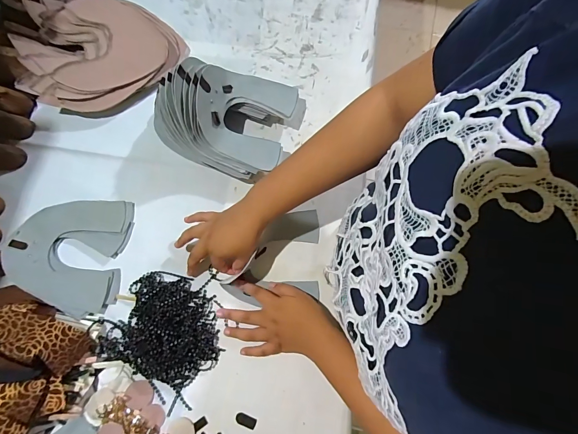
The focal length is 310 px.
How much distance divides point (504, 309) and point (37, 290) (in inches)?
22.04

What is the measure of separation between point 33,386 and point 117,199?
10.42 inches

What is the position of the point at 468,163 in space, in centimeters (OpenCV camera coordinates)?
(9.6, -2.9, 16.5)

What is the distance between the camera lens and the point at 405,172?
20.4 cm

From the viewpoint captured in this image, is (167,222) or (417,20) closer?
(167,222)

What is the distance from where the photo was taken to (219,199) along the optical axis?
49.6cm

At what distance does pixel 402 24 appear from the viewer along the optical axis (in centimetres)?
147.6

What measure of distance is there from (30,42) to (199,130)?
350mm

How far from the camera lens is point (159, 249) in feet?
1.57

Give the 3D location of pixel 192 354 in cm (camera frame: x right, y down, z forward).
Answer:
(-13.1, 18.8, 42.1)

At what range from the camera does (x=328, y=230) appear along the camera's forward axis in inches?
18.67

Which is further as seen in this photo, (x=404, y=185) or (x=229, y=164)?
(x=229, y=164)

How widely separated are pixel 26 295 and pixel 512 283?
56.4 centimetres

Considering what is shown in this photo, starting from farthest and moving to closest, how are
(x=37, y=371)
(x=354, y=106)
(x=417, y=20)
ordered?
(x=417, y=20), (x=37, y=371), (x=354, y=106)

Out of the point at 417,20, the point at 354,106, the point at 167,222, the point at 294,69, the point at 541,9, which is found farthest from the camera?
the point at 417,20

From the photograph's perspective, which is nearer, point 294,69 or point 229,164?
point 229,164

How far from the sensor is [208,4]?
1.952 feet

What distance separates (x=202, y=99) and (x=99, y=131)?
0.728ft

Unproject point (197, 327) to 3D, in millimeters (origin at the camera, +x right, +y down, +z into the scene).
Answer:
(-129, 156, 436)

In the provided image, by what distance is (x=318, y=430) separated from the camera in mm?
410

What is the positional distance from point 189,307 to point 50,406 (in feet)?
0.64

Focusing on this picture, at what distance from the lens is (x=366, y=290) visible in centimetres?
24.6

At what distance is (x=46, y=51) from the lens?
1.721 ft
